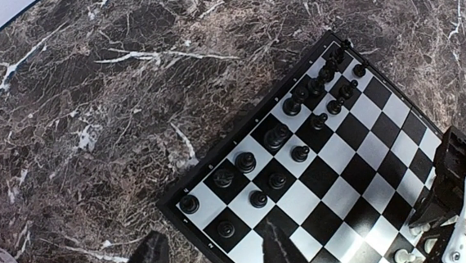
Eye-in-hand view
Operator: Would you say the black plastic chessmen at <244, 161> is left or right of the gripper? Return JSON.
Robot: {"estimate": "right"}
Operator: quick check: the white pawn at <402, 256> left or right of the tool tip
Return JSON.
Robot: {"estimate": "right"}
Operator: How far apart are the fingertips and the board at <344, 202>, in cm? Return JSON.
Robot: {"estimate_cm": 20.0}
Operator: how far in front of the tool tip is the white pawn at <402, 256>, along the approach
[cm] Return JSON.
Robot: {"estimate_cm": 5.9}
